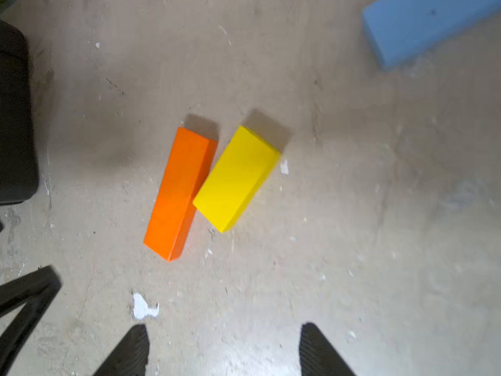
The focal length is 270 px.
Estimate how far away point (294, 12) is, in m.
0.17
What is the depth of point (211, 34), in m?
0.20
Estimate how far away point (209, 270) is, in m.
0.20
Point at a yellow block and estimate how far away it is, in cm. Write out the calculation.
Location: (247, 161)
Edge pixels: (207, 219), (261, 139)
Size in pixels = √((261 − 207)² + (219 − 139)²) = 97 px
Actual size ≈ 6.1 cm
Depth = focal length × actual size ÷ size in pixels = 270 × 6.1 ÷ 97 = 17.0 cm
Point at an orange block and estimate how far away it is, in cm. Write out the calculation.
Location: (192, 151)
Edge pixels: (160, 256), (198, 134)
Size in pixels = √((198 − 160)² + (256 − 134)²) = 128 px
Actual size ≈ 8.9 cm
Depth = focal length × actual size ÷ size in pixels = 270 × 8.9 ÷ 128 = 18.8 cm
